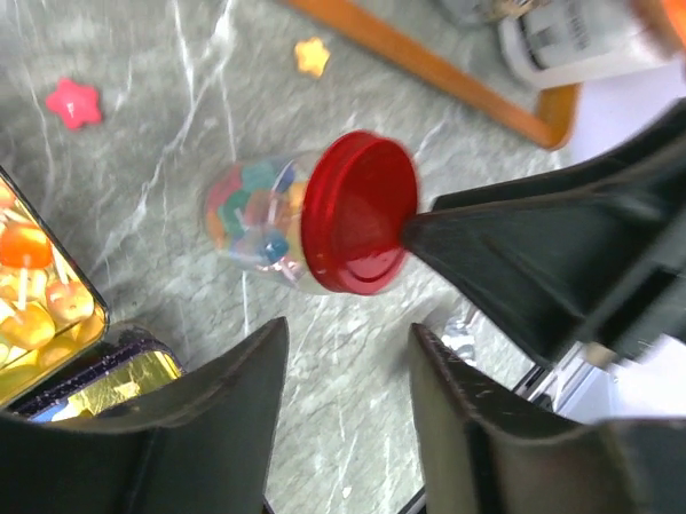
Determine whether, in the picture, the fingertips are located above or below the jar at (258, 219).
The fingertips appear below the jar at (258, 219) in the picture.
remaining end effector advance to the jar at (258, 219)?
The jar at (258, 219) is 9.1cm ahead.
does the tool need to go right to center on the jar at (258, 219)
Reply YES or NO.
NO
